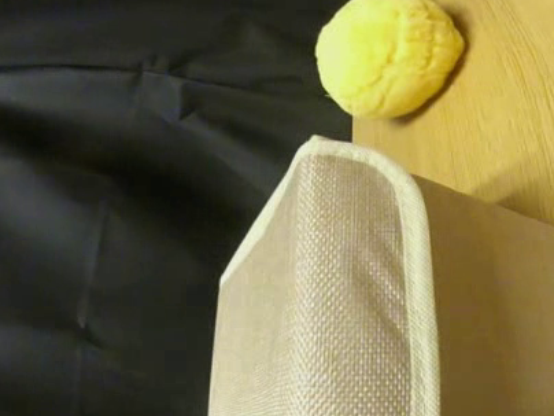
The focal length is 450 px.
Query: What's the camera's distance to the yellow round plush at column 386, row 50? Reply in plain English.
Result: The depth of the yellow round plush at column 386, row 50 is 416 millimeters.
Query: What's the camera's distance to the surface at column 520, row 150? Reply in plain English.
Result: The depth of the surface at column 520, row 150 is 326 millimeters.
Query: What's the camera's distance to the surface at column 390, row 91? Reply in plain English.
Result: The depth of the surface at column 390, row 91 is 445 millimeters.
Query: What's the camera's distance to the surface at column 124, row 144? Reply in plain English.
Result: The depth of the surface at column 124, row 144 is 887 millimeters.
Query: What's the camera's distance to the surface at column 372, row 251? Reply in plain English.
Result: The depth of the surface at column 372, row 251 is 157 millimeters.
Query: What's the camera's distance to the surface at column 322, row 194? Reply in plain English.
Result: The depth of the surface at column 322, row 194 is 174 millimeters.
